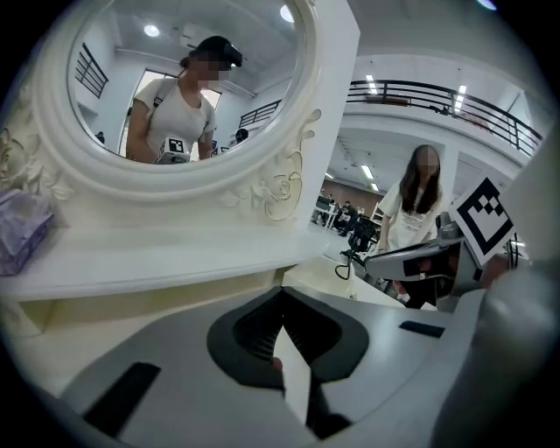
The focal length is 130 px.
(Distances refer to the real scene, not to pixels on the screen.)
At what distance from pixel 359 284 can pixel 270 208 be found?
0.337 meters

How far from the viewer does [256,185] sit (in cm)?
25.9

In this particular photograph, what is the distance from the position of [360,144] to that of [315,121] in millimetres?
3311

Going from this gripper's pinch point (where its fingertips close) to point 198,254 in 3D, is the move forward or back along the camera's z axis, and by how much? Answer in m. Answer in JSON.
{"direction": "forward", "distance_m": 0.041}

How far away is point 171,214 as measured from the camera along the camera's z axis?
6.68 inches

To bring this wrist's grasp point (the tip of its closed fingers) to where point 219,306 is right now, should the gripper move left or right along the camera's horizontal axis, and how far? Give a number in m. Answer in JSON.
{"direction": "left", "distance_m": 0.105}

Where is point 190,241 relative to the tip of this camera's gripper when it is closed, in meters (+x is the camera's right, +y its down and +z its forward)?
(-0.145, -0.027, 0.066)

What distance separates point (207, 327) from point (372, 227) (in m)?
3.515

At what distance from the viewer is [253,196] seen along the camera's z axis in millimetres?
263

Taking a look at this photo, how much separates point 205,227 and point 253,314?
0.645 feet

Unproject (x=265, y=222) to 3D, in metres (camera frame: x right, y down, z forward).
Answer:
(-0.036, -0.002, 0.309)

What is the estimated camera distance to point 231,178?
0.206 meters

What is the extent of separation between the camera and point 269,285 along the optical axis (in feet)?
0.807

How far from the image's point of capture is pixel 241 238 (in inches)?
9.43

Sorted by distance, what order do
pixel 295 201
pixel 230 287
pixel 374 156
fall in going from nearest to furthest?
pixel 230 287 < pixel 295 201 < pixel 374 156

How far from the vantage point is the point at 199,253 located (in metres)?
0.153

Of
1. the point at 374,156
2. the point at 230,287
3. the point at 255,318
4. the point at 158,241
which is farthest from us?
the point at 374,156

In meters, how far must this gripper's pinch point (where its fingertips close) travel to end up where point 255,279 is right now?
0.175

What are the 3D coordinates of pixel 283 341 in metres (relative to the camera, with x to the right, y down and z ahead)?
(0.003, 0.169, 0.152)

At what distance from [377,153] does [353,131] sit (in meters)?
1.188

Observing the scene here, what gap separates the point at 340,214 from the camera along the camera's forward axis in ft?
14.695

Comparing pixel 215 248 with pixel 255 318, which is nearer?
pixel 255 318

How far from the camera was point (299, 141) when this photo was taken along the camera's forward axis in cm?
27.8

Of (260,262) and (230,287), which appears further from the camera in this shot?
(230,287)

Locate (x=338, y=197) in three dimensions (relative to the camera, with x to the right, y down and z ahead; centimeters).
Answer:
(208.6, -95.4, 455.9)

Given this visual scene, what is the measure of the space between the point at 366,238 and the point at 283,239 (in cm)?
327.1

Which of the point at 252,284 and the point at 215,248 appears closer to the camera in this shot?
the point at 215,248
